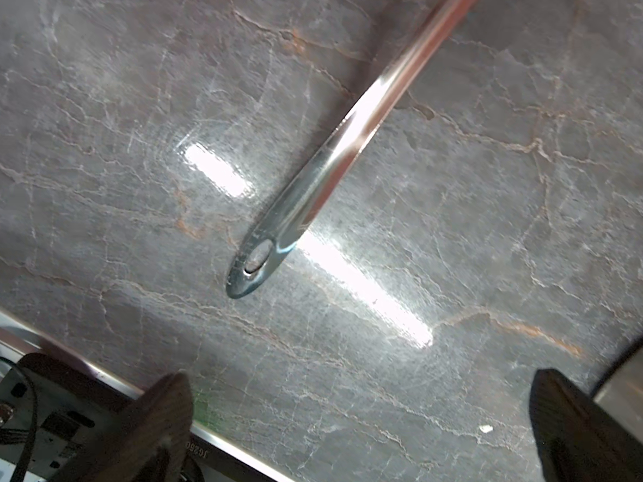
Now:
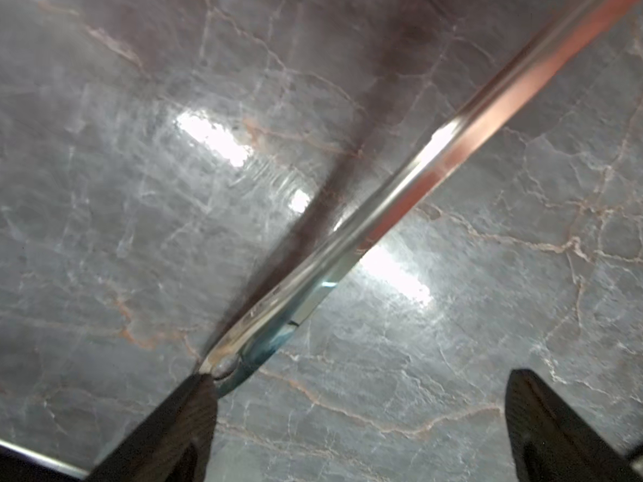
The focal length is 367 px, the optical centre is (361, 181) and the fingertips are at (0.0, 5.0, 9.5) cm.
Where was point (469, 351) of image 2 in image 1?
[461, 249]
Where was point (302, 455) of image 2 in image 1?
[318, 364]
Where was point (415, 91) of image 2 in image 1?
[414, 12]
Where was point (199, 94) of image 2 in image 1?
[262, 10]
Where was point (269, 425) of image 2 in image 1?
[290, 327]
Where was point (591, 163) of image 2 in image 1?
[543, 73]
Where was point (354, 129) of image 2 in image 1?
[370, 41]
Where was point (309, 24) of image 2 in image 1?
out of view
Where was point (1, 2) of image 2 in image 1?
out of view
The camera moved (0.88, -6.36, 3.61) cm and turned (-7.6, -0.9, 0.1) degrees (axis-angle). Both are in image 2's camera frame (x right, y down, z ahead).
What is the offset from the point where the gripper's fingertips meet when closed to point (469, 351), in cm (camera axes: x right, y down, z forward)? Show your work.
Same point in image 1: (461, 249)
Lens distortion: small
Without the rotation = (461, 249) rotated by (7.6, 0.9, -0.1) degrees = (466, 200)
Parallax in y = 200 - 351 = -151 px
Pixels from centre = 200 - 181 = 19 px
Depth = (focal length · move down - pixels from centre · move ahead) / parallax = (367 · (-6.36) - 19 · 3.61) / (-151) = (-2334.12 - 68.59) / (-151) = -2402.71 / (-151) = 15.9 cm
Right of the camera ≈ 4.7 cm
Down from the camera ≈ 6.9 cm
Offset = (right, down, depth) - fingertips = (4.7, 6.9, 15.9) - (0.0, 5.0, 9.5) = (4.7, 1.9, 6.4) cm
Is that point where the fingertips would close? no
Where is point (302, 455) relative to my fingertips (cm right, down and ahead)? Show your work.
Same point in image 1: (318, 364)
Lens distortion: small
Without the rotation = (318, 364) rotated by (7.6, 0.9, -0.1) degrees = (326, 306)
Parallax in y = 306 - 455 = -149 px
Pixels from centre = 306 - 181 = 125 px
Depth = (focal length · move down - pixels from centre · move ahead) / parallax = (367 · (-6.36) - 125 · 3.61) / (-149) = (-2334.12 - 451.25) / (-149) = -2785.37 / (-149) = 18.7 cm
Right of the camera ≈ -3.0 cm
Down from the camera ≈ 13.1 cm
Offset = (right, down, depth) - fingertips = (-3.0, 13.1, 18.7) - (0.0, 5.0, 9.5) = (-3.0, 8.1, 9.2) cm
Is that point where the fingertips would close? no
